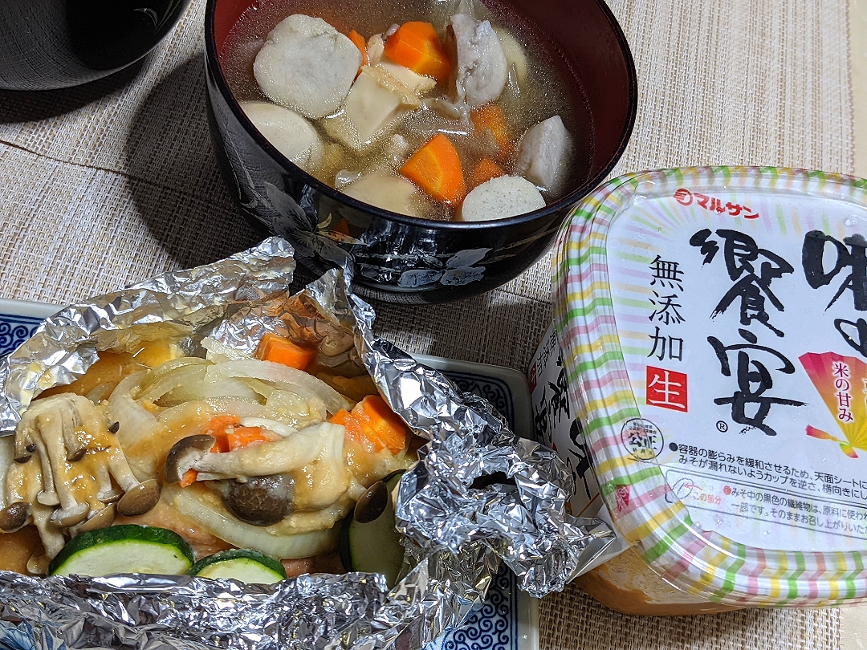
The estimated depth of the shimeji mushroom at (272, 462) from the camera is 302 millimetres.
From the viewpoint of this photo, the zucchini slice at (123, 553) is 291 millimetres away.
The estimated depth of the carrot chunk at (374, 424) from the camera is 328 millimetres.
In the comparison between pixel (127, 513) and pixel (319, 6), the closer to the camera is pixel (127, 513).
